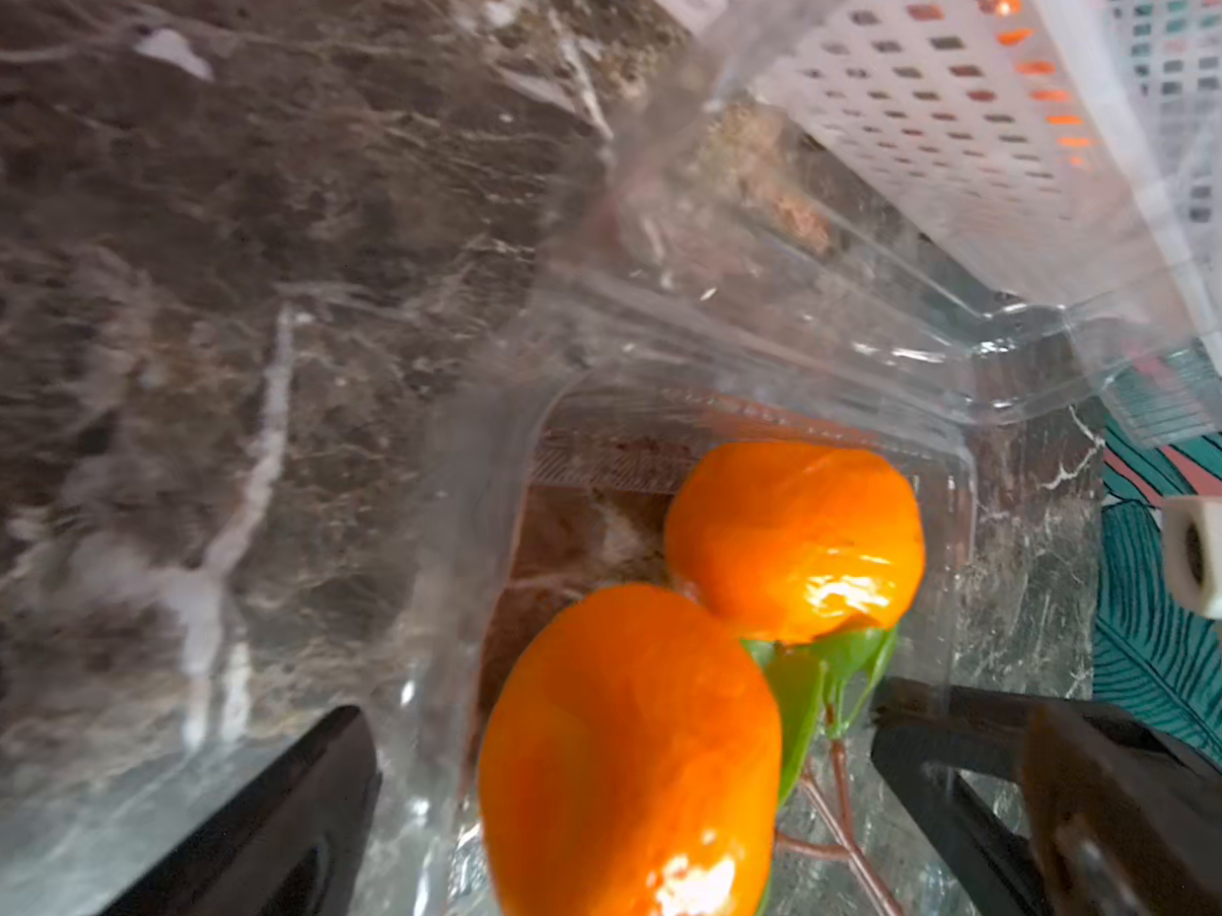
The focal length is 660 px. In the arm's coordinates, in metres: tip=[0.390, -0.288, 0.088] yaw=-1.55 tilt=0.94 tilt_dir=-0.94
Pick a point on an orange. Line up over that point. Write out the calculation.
Orange: at (632, 735)
Where the gripper would land: (449, 618)
Offset right in the image ≈ 0.009 m
Offset up in the image ≈ -0.011 m
Image right, in the arm's axes = (cos(yaw), sin(yaw)) = (cos(-1.55), sin(-1.55)) = (0.021, -1.000)
Image up, in the arm's axes = (-sin(yaw), cos(yaw)) = (1.000, 0.021)
Move = offset right * image right + offset up * image up = 0.009 * (0.021, -1.000) + (-0.011) * (1.000, 0.021) = (-0.011, -0.009) m
Target = tip + move = (0.390, -0.288) + (-0.011, -0.009) = (0.379, -0.297) m
Distance to move = sqrt((-0.011)^2 + (-0.009)^2) = 0.014 m
Lined up already (within 0.02 m)? 0.014 < 0.02, so yes
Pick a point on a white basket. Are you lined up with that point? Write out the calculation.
White basket: at (1027, 81)
Where the gripper would land: (449, 618)
Offset right in the image ≈ 0.075 m
Offset up in the image ≈ 0.104 m
Image right, in the arm's axes = (cos(yaw), sin(yaw)) = (cos(-1.55), sin(-1.55)) = (0.021, -1.000)
Image up, in the arm's axes = (-sin(yaw), cos(yaw)) = (1.000, 0.021)
Move = offset right * image right + offset up * image up = 0.075 * (0.021, -1.000) + 0.104 * (1.000, 0.021) = (0.106, -0.073) m
Target = tip + move = (0.390, -0.288) + (0.106, -0.073) = (0.496, -0.361) m
Distance to move = sqrt(0.106^2 + (-0.073)^2) = 0.129 m
Lined up (within 0.02 m)? 0.129 >= 0.02, so no
